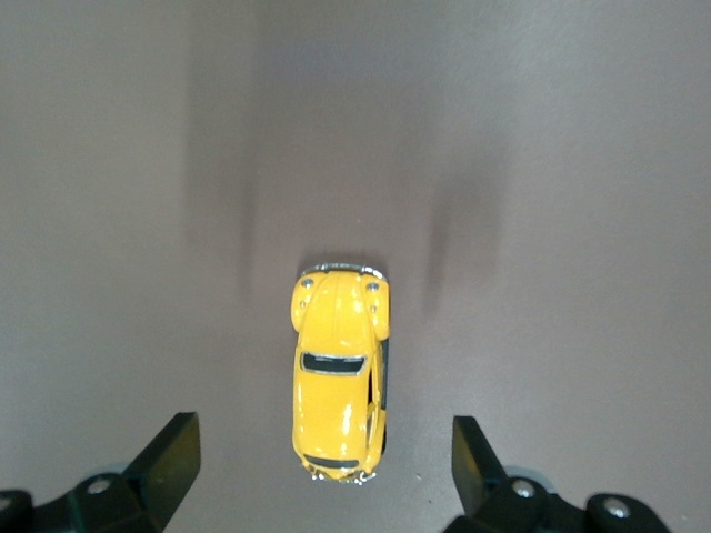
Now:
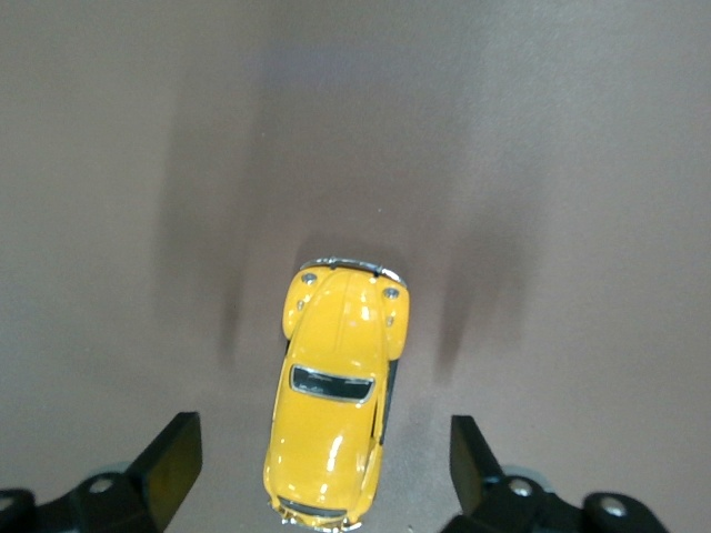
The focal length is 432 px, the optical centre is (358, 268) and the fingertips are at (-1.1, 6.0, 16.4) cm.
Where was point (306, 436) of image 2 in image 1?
[319, 406]
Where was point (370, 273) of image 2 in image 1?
[356, 273]
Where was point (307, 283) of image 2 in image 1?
[306, 287]
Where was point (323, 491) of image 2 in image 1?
[343, 449]
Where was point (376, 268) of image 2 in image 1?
[360, 268]
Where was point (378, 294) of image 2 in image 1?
[362, 289]
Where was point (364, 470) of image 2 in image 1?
[367, 428]
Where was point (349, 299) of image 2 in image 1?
[339, 295]
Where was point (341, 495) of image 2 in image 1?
[353, 450]
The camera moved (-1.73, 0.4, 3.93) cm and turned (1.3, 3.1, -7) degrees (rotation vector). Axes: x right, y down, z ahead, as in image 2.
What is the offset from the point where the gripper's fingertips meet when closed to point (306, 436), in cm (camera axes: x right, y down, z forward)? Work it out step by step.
Same point in image 1: (319, 406)
Lens distortion: small
With the camera's turn undone = (319, 406) rotated by (-1.3, -3.1, 7) degrees = (278, 411)
Shift in x = 278 − 306 = -28 px
Pixels from centre = 278 − 358 = -80 px
Depth = (focal length × move right − pixels from centre × move ahead) ÷ shift = (432 × (-1.73) − (-80) × 3.93) ÷ (-28) = (-747.36 − (-314.4)) ÷ (-28) = -432.96 ÷ (-28) = 15.5 cm
Right of the camera = (x − centre x) × depth ÷ focal length = (306 − 358) × 15.5 ÷ 432 = -1.9 cm
Down from the camera = (y − centre y) × depth ÷ focal length = (436 − 268) × 15.5 ÷ 432 = 6.0 cm
Offset = (right, down, depth) − fingertips = (-1.9, 6.0, 15.5) − (-1.1, 6.0, 16.4) = (-0.8, 0.0, -0.9) cm
Is that point where the fingertips would close? yes
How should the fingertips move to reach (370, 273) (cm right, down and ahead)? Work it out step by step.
Same point in image 1: (356, 273)
Lens distortion: small
With the camera's turn undone = (356, 273) rotated by (-1.3, -3.1, 7) degrees = (331, 281)
Shift in x = 331 − 370 = -39 px
Pixels from centre = 331 − 358 = -27 px
Depth = (focal length × move right − pixels from centre × move ahead) ÷ shift = (432 × (-1.73) − (-27) × 3.93) ÷ (-39) = (-747.36 − (-106.11)) ÷ (-39) = -641.25 ÷ (-39) = 16.4 cm
Right of the camera = (x − centre x) × depth ÷ focal length = (370 − 358) × 16.4 ÷ 432 = 0.5 cm
Down from the camera = (y − centre y) × depth ÷ focal length = (273 − 268) × 16.4 ÷ 432 = 0.2 cm
Offset = (right, down, depth) − fingertips = (0.5, 0.2, 16.4) − (-1.1, 6.0, 16.4) = (1.6, -5.8, 0.0) cm
Is that point where the fingertips would close? no
